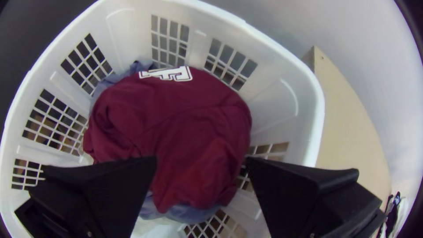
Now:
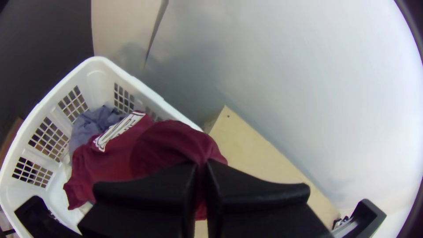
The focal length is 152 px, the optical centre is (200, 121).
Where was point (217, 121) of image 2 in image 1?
[315, 63]
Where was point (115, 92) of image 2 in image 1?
[153, 33]
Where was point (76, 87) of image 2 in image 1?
[89, 36]
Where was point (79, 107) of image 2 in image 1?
[97, 70]
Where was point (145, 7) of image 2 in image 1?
out of view
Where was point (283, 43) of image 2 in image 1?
out of view
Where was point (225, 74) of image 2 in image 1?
[296, 12]
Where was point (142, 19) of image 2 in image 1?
out of view
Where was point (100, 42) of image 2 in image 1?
hidden
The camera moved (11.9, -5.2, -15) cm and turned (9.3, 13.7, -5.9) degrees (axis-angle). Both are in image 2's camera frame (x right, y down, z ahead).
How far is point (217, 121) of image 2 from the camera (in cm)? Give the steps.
In image 1: (315, 63)
Lens distortion: too large to triangulate
Depth by eye ≈ 41.1 cm
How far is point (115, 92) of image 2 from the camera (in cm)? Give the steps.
In image 1: (153, 33)
Lens distortion: too large to triangulate
Depth by eye ≈ 39.2 cm
